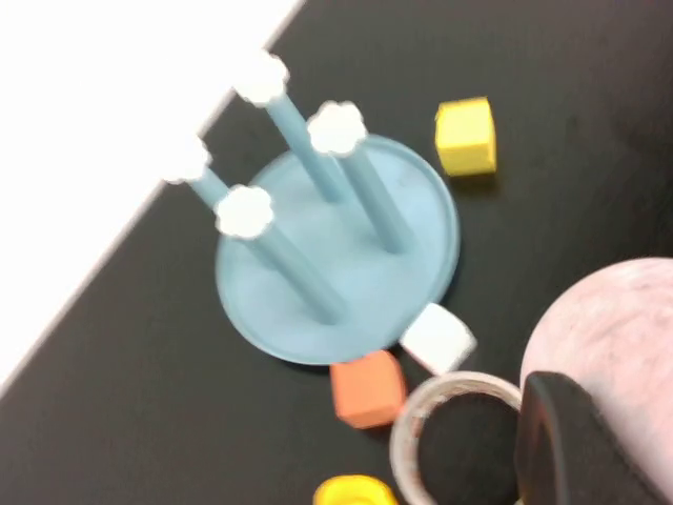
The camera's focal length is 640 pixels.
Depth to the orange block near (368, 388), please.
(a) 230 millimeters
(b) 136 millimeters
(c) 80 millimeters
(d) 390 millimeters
d
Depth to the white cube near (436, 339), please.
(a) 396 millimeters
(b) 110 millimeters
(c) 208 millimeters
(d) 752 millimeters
a
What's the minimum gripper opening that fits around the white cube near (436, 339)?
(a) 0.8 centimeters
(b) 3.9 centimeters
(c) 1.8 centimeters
b
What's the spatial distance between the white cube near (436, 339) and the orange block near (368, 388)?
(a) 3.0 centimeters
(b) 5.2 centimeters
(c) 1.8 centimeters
b
